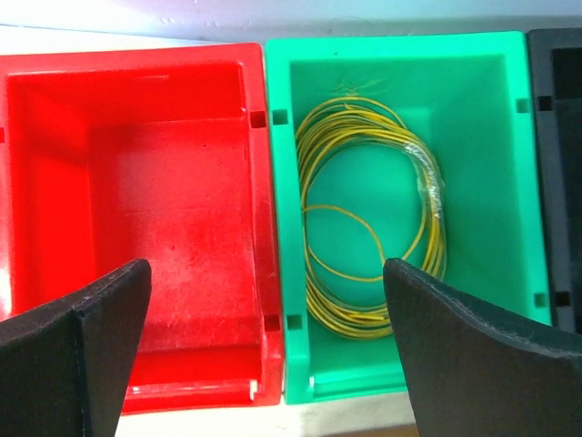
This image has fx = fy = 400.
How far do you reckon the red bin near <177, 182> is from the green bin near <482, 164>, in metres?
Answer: 0.175 m
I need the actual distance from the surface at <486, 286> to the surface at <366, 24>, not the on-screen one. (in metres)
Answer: 0.176 m
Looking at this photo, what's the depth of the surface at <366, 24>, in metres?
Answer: 0.258 m
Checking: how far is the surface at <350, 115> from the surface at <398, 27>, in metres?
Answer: 0.076 m
